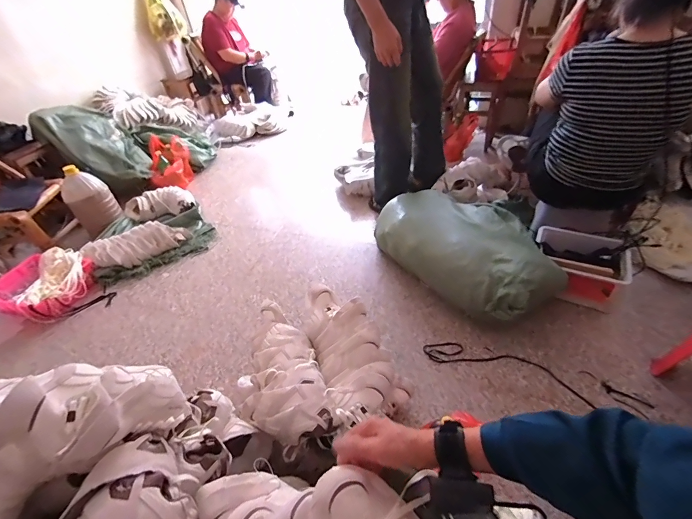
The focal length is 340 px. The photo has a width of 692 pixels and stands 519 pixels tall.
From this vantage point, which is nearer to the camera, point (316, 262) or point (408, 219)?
point (408, 219)

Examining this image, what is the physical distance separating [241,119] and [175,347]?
6.273ft

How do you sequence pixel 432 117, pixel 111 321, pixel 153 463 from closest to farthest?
1. pixel 153 463
2. pixel 111 321
3. pixel 432 117

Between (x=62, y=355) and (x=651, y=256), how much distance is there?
85.32 inches

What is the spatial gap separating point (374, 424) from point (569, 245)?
1189mm

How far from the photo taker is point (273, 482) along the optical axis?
1.788 feet

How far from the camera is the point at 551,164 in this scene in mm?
1206

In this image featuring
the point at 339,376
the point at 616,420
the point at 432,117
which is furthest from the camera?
the point at 432,117

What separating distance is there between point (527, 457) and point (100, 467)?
547mm

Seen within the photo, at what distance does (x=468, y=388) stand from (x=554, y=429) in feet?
2.329

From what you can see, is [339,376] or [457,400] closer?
[339,376]

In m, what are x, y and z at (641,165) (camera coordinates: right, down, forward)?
(0.961, -0.307, 1.103)

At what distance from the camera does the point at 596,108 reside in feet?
3.526

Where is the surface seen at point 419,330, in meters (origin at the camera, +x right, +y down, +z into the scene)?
(0.258, 0.248, 1.188)

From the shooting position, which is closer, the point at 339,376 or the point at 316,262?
the point at 339,376

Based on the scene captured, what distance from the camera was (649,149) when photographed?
1.075 meters

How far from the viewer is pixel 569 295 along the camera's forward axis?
119.6 cm

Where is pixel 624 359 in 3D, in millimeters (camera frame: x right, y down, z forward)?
(872, 314, 1061)

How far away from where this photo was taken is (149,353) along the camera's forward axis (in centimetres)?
119.2

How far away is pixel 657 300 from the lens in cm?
119.0

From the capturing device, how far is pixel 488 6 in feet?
6.783

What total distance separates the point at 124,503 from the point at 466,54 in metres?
2.208

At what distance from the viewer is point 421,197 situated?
1.330 meters
